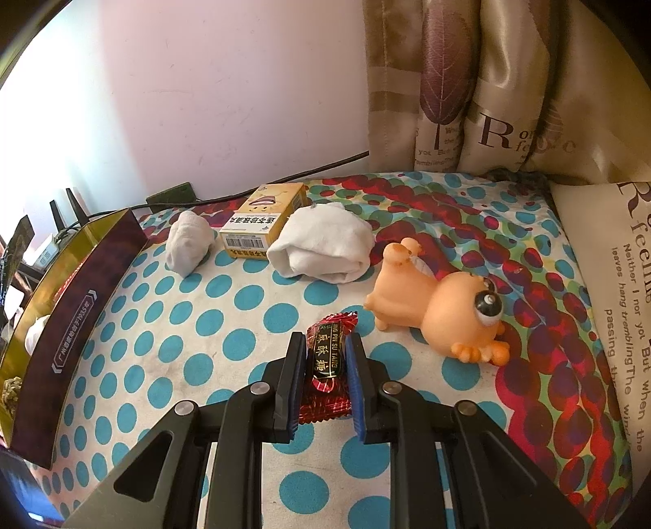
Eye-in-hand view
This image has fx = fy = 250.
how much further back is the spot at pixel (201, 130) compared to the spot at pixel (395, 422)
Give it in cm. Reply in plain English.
19.3 centimetres behind.
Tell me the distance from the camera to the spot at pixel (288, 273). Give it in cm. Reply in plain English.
That's 18.2 centimetres.
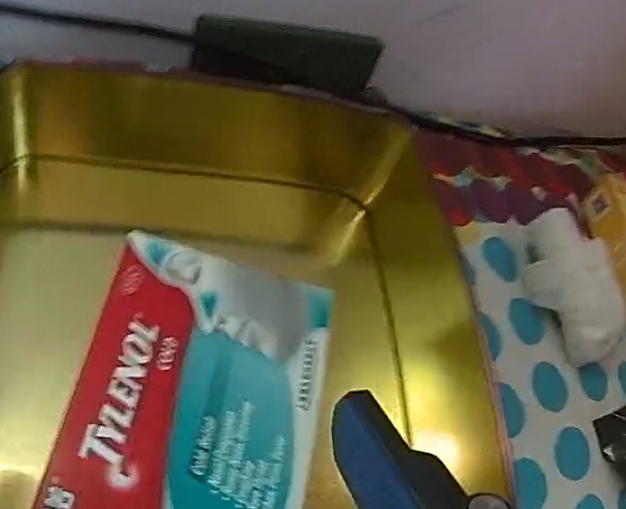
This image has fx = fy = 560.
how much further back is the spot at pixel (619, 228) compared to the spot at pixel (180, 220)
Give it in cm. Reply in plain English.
8.3 centimetres behind.
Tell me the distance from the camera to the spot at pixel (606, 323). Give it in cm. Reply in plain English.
That's 22.5 centimetres.
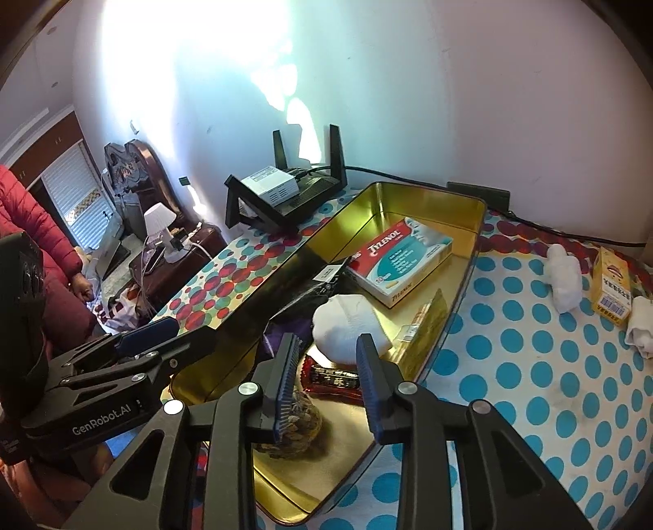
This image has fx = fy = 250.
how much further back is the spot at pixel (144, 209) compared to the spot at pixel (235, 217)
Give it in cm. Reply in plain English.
60.6 centimetres behind.
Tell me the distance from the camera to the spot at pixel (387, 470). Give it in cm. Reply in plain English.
That's 13.3 centimetres.
